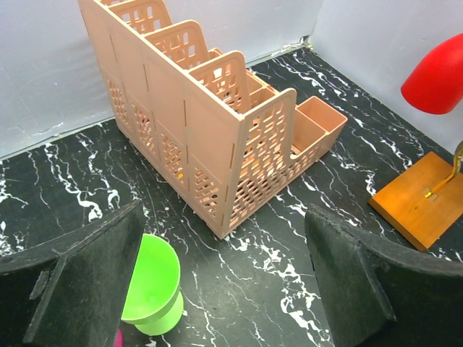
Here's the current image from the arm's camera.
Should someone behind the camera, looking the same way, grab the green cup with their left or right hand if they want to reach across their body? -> right
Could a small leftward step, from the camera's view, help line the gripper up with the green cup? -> yes
